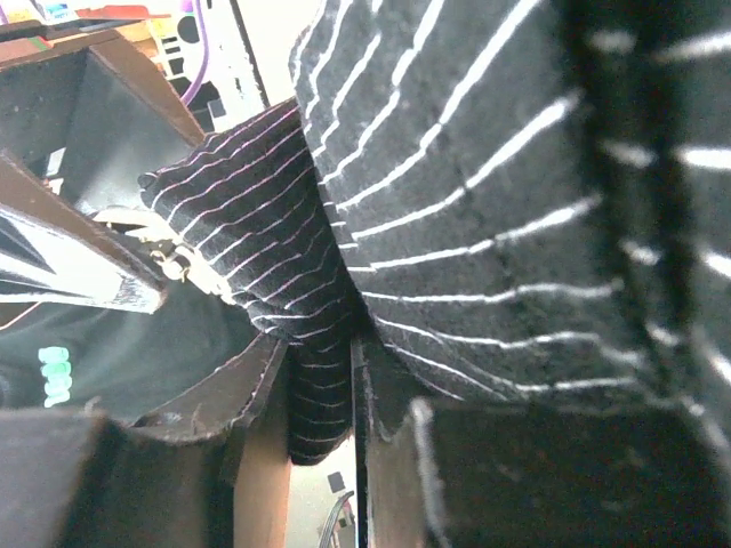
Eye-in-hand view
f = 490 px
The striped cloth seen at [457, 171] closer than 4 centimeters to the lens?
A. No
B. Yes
A
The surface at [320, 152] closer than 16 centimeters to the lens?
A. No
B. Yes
B
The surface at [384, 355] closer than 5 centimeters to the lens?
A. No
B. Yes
A
